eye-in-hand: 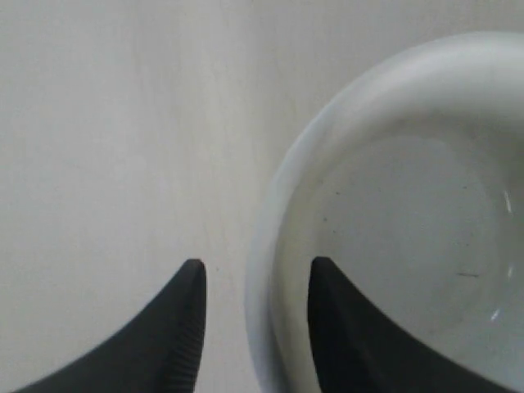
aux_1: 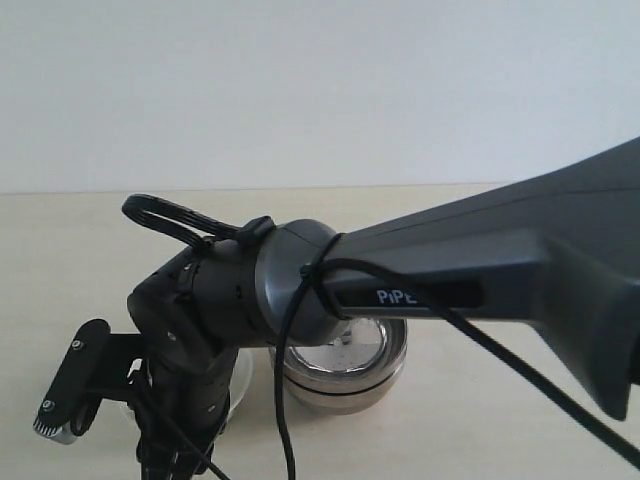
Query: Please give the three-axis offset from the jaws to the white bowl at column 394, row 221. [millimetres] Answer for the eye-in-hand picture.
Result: right 52, up 3, forward 37
